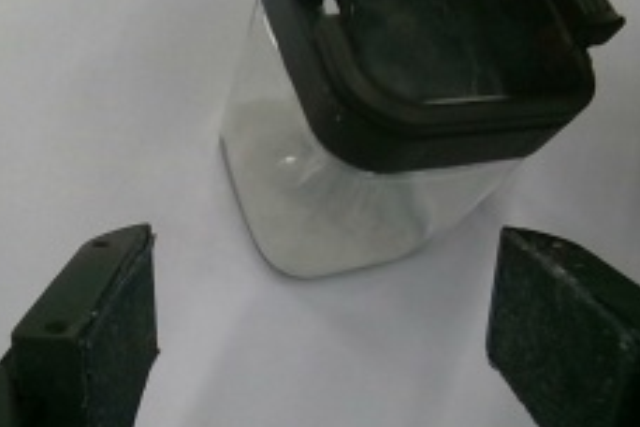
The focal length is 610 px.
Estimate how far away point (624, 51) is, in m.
0.306
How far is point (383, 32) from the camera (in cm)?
14.0
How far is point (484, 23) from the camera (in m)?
0.149
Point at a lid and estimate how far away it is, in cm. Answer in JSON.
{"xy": [436, 32], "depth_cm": 14.4}
